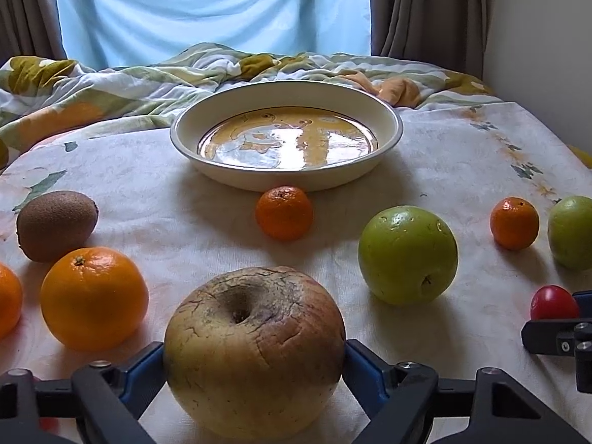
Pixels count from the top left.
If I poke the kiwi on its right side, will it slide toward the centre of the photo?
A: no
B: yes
A
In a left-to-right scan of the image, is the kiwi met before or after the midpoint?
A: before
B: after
A
